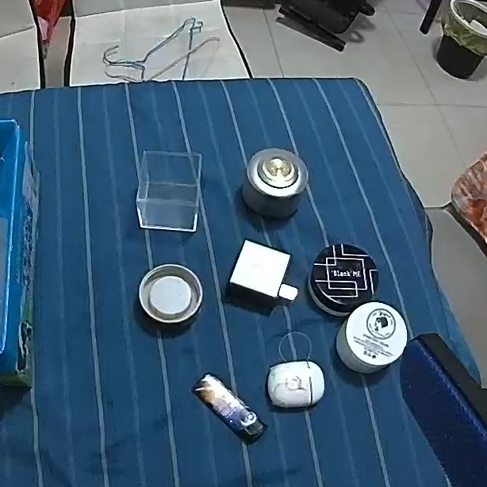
To tow the empty blue cardboard box seen at (x=17, y=205) closer to the centre of the photo, which side of it should the rope be tied to, left or right? -> right
If the camera rolled a full turn around its lens axis, which side of the image would the empty blue cardboard box seen at (x=17, y=205) be on, right or left? -> left
